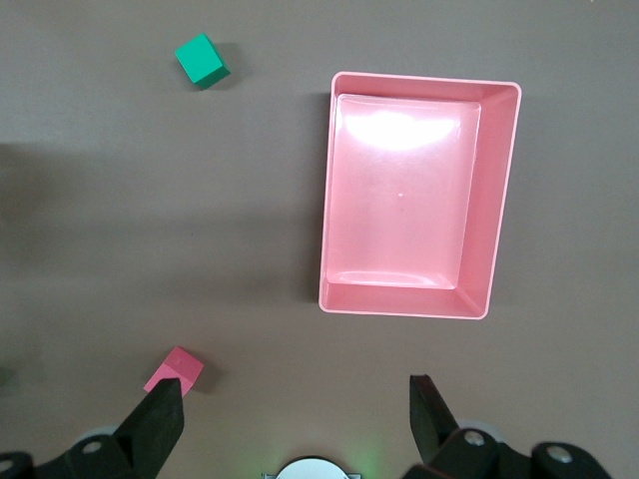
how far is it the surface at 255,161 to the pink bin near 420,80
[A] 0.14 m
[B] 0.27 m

[B] 0.27 m

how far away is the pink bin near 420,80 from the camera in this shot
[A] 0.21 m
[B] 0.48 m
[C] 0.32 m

[B] 0.48 m

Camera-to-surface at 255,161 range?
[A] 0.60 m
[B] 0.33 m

[A] 0.60 m

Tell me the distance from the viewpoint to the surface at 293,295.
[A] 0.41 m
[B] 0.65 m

[B] 0.65 m

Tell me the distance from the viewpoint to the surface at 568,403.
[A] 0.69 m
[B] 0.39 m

[A] 0.69 m

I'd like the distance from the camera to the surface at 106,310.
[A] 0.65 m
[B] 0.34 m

[A] 0.65 m

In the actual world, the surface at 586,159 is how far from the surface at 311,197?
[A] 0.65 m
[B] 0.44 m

[B] 0.44 m

